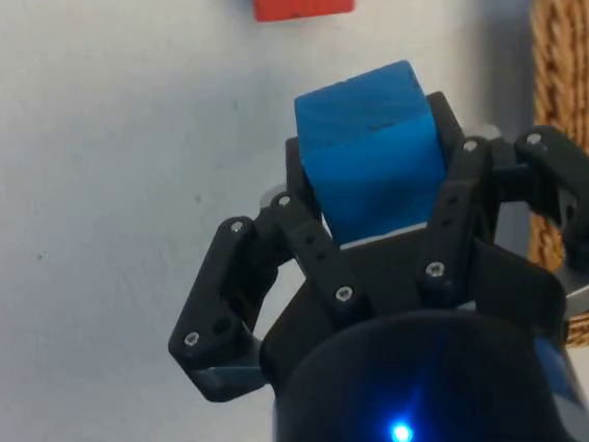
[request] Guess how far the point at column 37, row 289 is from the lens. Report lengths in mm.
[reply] Looks like 441 millimeters.
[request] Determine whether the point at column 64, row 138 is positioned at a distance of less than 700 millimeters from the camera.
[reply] yes
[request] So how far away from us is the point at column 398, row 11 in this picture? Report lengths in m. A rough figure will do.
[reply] Close to 0.36 meters.
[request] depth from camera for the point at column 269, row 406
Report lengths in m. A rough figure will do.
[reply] About 0.53 meters.
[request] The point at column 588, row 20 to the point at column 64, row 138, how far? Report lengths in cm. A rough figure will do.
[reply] roughly 31 centimeters
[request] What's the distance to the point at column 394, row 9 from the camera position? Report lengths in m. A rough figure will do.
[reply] The point at column 394, row 9 sits about 0.36 meters away.
